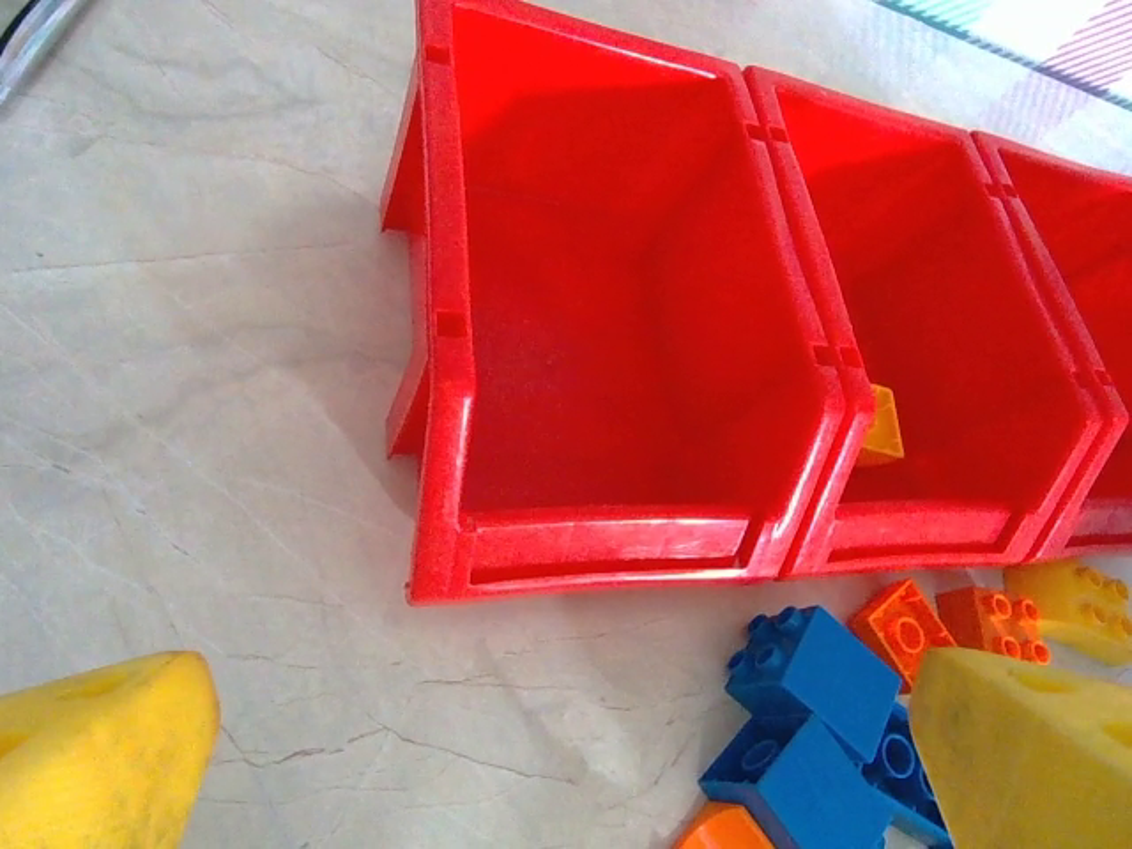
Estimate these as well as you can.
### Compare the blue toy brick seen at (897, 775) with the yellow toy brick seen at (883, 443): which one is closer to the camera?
The blue toy brick

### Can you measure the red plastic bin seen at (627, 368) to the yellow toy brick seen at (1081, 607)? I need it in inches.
8.7 inches

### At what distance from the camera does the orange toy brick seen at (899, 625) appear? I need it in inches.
10.3 inches

